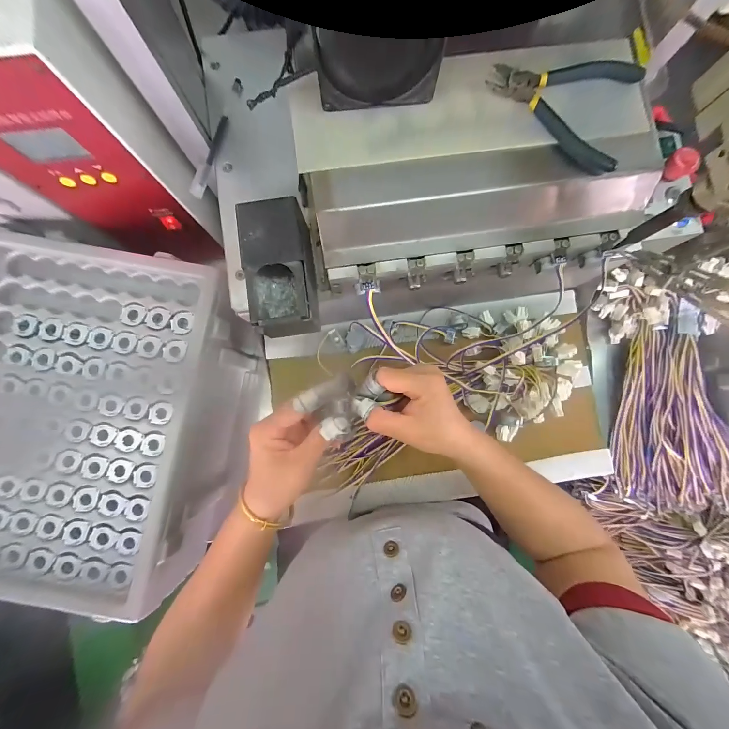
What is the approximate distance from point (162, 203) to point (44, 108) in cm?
12.3

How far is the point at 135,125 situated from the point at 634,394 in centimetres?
70.7

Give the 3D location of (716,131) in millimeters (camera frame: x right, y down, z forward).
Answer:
(201, -133, 175)

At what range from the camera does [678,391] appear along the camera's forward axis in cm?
46.0

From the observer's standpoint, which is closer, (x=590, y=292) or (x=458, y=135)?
(x=458, y=135)

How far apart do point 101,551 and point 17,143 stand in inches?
15.69

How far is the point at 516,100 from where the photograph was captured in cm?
25.5

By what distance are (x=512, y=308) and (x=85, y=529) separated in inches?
23.40

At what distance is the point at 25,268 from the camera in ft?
1.241

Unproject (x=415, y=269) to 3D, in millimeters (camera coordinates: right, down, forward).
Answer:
(46, -86, 277)

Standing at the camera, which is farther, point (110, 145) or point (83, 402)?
point (83, 402)

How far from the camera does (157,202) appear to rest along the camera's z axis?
0.348 m

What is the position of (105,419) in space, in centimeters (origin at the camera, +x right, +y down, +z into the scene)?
(-29.7, 6.3, 35.2)

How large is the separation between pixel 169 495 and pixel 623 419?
63.9 cm

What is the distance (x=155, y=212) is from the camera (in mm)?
360

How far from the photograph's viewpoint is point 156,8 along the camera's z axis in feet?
0.881

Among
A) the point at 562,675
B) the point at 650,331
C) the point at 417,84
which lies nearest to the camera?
the point at 562,675

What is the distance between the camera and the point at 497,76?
0.831 feet

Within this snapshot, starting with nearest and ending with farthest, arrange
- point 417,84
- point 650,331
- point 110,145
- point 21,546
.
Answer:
point 417,84 → point 110,145 → point 21,546 → point 650,331

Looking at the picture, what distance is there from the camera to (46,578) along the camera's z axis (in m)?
0.332

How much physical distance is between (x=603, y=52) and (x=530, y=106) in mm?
79

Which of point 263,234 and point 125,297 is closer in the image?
point 263,234

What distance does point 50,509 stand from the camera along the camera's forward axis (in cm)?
34.4
